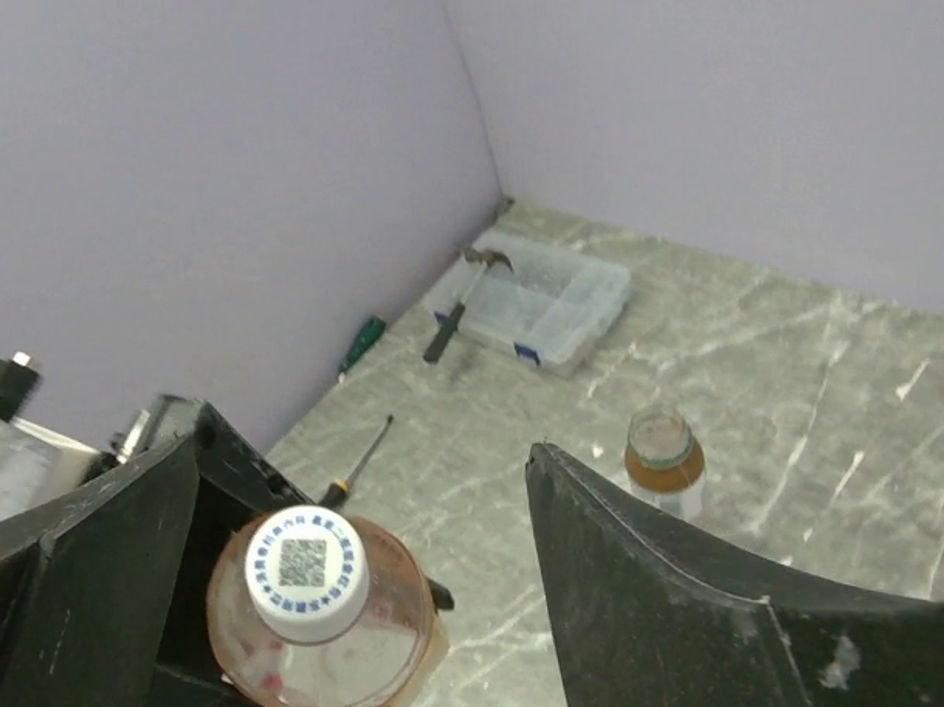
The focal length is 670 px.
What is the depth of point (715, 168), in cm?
66.0
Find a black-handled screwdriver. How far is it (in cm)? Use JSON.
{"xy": [337, 492], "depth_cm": 71.4}
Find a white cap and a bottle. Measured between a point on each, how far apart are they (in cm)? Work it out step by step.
White cap: pixel (306, 562), depth ≈ 16.2 cm
Bottle: pixel (665, 456), depth ≈ 44.2 cm
Difference across the image ≈ 20.5 cm
Depth difference = 44.2 − 16.2 = 28.0 cm
Distance = √(difference across the image² + depth difference²) = √(20.5² + 28.0²) = 34.7 cm
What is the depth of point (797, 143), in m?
0.581
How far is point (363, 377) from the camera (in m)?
0.825
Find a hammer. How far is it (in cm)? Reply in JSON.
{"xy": [489, 256], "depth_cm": 78.2}
